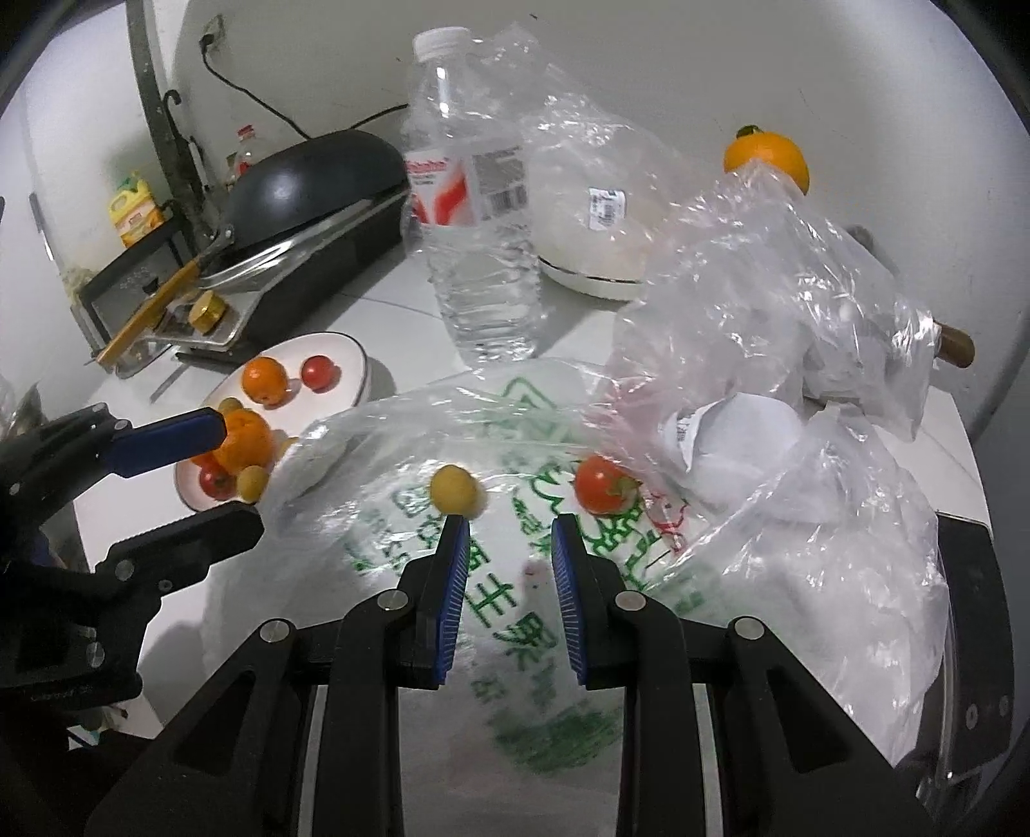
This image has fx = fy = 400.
If this photo were flipped left-to-right, on which side would the orange at (266,382) appear, left or right?
Answer: Right.
Swinging the camera to the left, is the white plate at (288,420) lost from view later or earlier than the middle of the current shot?
Answer: Later.
Looking from the camera, on which side of the red tomato at (606,489) would you fail to find the orange at (266,382), left or right?
Answer: Right.
A rangefinder aimed at the orange at (266,382) accidentally measured the red tomato at (606,489) instead. Is the resulting reading for the orange at (266,382) too low or too high?
Answer: Too low.
